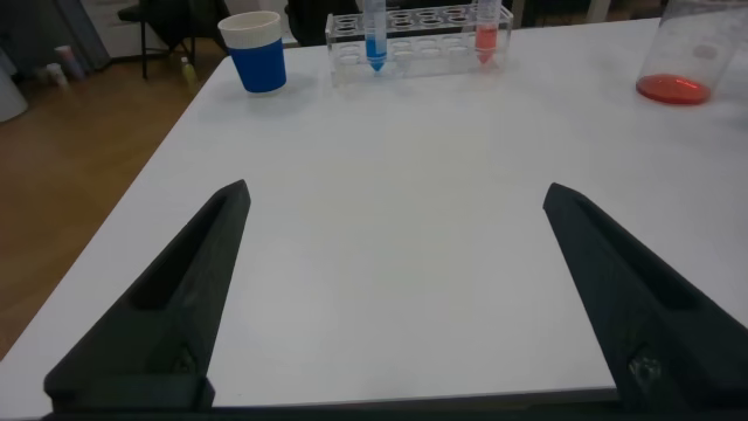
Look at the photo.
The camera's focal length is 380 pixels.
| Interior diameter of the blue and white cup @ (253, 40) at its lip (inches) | 2.7 |
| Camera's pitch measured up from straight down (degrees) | 47 |
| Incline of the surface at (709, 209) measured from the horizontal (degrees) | 0 |
